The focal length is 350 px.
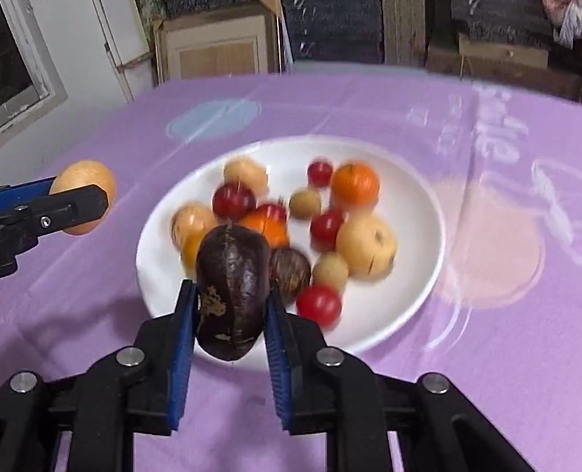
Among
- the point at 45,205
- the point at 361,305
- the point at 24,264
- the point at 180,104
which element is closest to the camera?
the point at 45,205

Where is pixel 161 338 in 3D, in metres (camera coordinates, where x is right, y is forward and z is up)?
(-0.034, 0.086, -0.028)

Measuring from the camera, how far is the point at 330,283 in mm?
245

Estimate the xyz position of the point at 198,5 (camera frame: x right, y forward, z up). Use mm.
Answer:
(-396, 1336, 1079)

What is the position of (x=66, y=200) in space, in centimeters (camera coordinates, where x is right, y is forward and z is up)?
(-10.8, 14.3, 1.6)

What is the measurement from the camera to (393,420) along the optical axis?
0.072 metres

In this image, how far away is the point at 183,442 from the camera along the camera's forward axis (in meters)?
0.199

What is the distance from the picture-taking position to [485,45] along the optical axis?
0.941 metres

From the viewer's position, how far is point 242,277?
10.2 centimetres

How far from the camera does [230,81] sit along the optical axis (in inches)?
26.28

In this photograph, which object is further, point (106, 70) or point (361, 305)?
point (106, 70)

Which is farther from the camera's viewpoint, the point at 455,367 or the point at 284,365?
the point at 455,367

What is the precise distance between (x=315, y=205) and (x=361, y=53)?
116.5 cm

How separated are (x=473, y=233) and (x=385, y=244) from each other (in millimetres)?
111

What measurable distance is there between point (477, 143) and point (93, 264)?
18.89 inches

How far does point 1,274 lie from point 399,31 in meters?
1.367

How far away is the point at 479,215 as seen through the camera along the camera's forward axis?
310 millimetres

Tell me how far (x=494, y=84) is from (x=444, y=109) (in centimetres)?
81.8

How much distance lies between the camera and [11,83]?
39.84 inches

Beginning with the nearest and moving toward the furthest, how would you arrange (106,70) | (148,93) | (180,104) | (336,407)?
1. (336,407)
2. (180,104)
3. (148,93)
4. (106,70)

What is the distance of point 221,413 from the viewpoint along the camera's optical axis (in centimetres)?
21.4

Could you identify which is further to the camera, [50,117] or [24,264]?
[50,117]

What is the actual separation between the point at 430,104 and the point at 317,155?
245 millimetres
